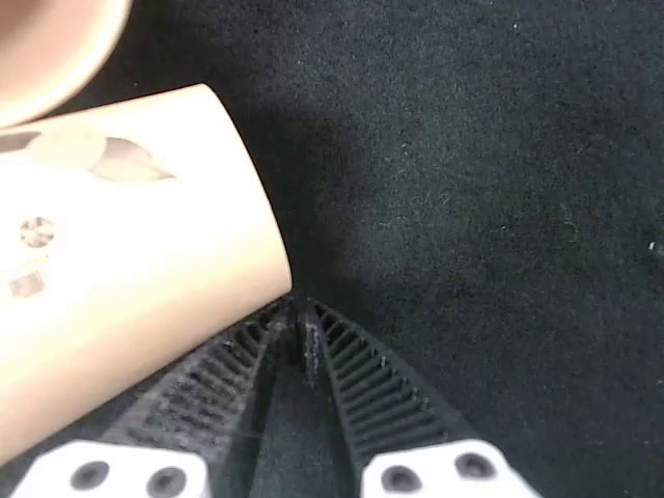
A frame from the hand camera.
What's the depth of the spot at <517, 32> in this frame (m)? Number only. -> 0.166
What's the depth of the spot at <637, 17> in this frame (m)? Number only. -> 0.171
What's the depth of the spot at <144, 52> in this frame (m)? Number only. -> 0.157
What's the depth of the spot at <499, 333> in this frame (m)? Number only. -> 0.161
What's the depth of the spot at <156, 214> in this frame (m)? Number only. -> 0.099
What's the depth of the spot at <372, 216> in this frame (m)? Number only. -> 0.160
